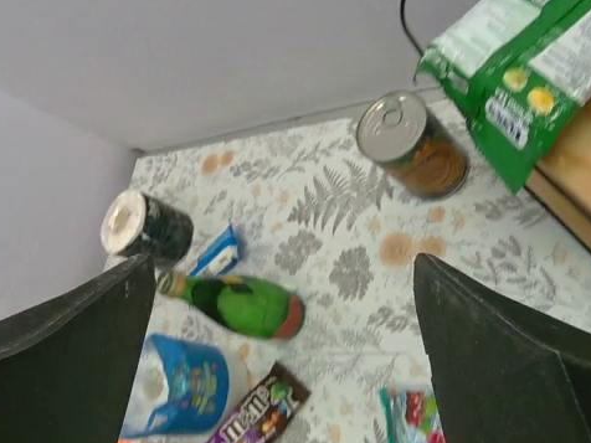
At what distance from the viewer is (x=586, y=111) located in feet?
0.962

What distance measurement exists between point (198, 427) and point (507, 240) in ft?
1.276

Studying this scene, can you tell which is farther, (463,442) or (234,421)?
(234,421)

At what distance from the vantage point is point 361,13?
1.619 feet

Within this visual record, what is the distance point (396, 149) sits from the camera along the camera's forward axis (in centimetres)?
44.6

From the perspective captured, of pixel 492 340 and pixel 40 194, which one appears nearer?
pixel 492 340

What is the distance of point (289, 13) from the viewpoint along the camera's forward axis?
0.512m

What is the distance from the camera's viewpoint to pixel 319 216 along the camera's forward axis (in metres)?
0.622

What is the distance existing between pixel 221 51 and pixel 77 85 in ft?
0.969

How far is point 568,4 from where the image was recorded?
28.9 cm

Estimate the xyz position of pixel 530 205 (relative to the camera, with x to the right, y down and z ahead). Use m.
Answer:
(0.223, -0.015, 0.463)

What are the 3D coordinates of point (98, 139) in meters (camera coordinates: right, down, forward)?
(-0.390, -0.162, 0.951)

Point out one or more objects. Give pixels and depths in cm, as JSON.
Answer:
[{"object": "can", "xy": [412, 145], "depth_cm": 43.7}]

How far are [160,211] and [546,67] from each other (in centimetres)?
57.3

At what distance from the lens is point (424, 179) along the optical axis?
0.482 metres

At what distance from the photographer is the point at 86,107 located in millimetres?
831

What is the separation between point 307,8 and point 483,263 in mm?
314

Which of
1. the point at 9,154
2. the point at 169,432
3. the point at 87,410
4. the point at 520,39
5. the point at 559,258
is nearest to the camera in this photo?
the point at 87,410
